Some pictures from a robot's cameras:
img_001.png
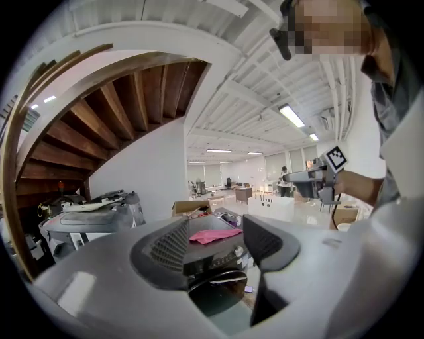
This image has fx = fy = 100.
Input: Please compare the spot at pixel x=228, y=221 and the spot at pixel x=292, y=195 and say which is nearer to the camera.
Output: spot at pixel x=228, y=221
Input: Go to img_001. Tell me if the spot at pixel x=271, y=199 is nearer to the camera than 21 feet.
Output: Yes.
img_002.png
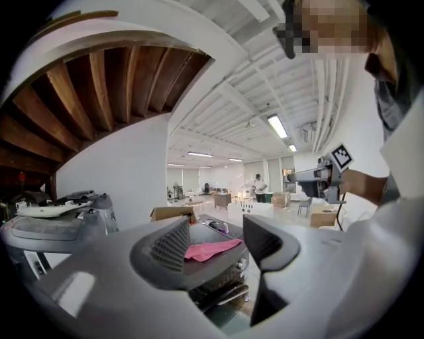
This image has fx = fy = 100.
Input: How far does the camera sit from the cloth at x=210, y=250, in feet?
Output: 1.5
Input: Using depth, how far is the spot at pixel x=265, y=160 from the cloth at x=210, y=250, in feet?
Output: 17.1
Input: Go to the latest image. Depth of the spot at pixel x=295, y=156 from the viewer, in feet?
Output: 13.8
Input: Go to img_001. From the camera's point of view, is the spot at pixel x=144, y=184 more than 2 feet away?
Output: Yes.
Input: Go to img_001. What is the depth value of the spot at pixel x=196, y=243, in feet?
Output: 1.7
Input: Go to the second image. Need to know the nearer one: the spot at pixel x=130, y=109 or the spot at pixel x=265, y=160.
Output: spot at pixel x=130, y=109
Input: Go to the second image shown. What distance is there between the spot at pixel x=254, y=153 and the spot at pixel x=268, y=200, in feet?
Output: 8.5
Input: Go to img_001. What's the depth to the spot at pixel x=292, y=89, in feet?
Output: 3.8
